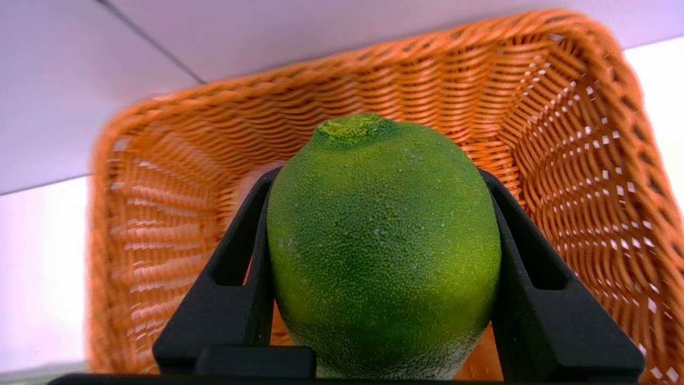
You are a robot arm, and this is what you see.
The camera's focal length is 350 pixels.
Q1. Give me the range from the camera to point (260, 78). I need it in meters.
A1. Close to 0.202 m.

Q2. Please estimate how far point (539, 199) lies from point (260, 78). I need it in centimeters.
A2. About 19.0 cm apart.

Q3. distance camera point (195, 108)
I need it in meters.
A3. About 0.209 m from the camera.

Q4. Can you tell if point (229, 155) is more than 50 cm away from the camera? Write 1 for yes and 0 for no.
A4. 0

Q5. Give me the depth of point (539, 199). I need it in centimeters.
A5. About 22.3 cm from the camera.

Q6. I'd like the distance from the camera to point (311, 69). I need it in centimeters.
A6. Looks like 19.7 cm.

